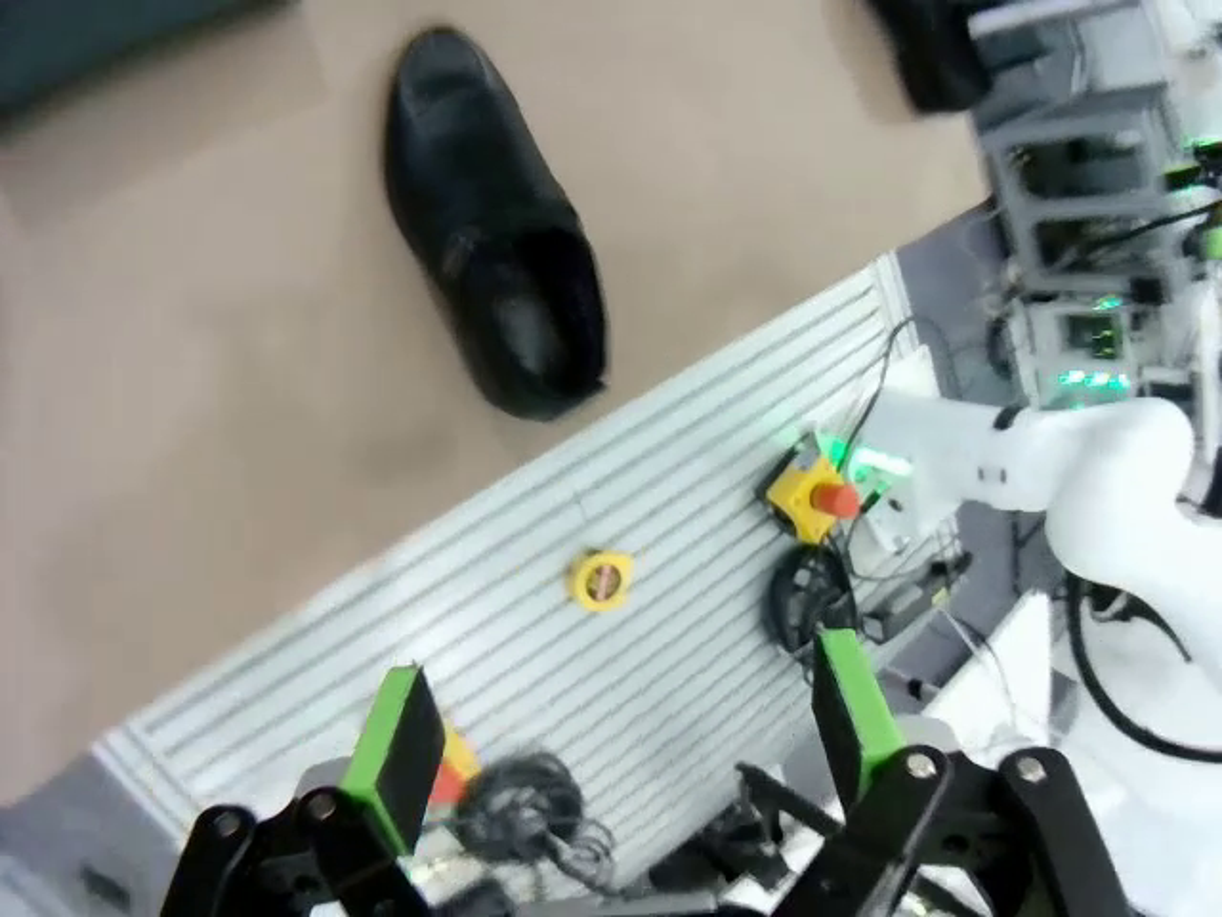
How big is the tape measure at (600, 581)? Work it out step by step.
Physical size ≈ 6.2 cm
Endpoints: (600, 551), (600, 612)
Apparent size = 612 - 551 = 61 px
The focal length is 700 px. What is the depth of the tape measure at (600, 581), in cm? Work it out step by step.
Depth = focal length · physical size / apparent size = 700 · 6.2 / 61 = 71.1 cm
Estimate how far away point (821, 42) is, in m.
0.567
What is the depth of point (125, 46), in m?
0.259
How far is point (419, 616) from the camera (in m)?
0.613
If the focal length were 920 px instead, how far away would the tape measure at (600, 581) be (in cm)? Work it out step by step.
Depth = focal length · physical size / apparent size = 920 · 6.2 / 61 = 93.5 cm
